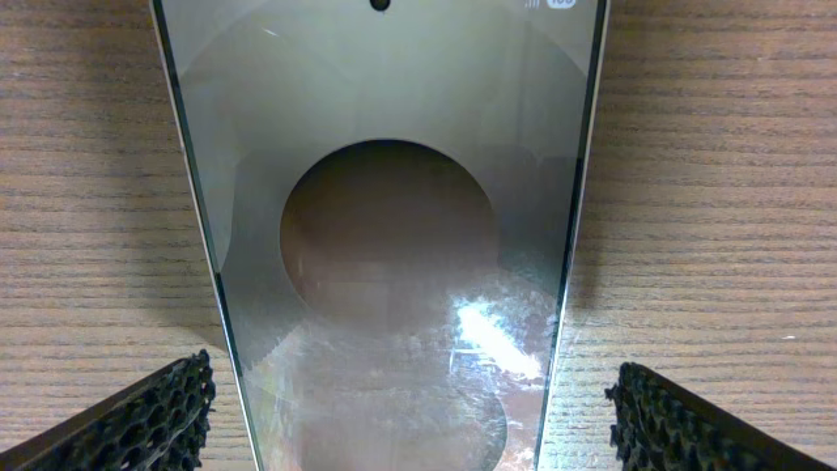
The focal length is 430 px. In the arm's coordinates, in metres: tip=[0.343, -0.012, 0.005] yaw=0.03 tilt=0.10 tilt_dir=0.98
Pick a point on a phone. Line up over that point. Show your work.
Phone: at (391, 262)
Spot straight below the gripper: (415, 347)
Offset right in the image ≈ -0.005 m
Offset up in the image ≈ 0.024 m
Image right, in the arm's axes = (cos(yaw), sin(yaw)) = (cos(0.03), sin(0.03)) = (1.000, 0.030)
Image up, in the arm's axes = (-sin(yaw), cos(yaw)) = (-0.030, 1.000)
Move = offset right · image right + offset up · image up = -0.005 · (1.000, 0.030) + 0.024 · (-0.030, 1.000) = (-0.006, 0.024) m
Target = tip + move = (0.343, -0.012) + (-0.006, 0.024) = (0.337, 0.012) m
Distance to move = √((-0.006)² + 0.024²) = 0.025 m
Lined up already (within 0.02 m)? 0.025 ≥ 0.02, so no
